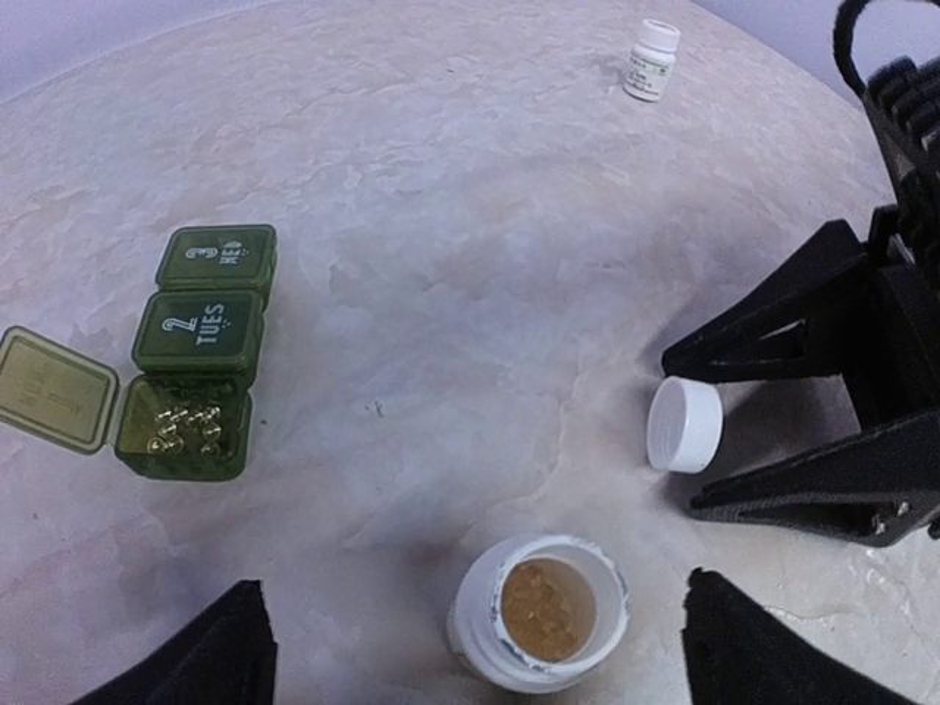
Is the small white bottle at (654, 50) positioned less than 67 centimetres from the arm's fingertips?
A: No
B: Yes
B
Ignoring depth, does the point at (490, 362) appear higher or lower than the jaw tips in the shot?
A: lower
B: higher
B
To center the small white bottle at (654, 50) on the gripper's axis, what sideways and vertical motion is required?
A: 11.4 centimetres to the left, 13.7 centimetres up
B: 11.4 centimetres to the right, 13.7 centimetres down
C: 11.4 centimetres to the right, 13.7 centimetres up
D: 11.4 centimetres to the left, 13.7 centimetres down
C
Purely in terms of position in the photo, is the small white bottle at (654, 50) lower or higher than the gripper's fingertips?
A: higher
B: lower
A
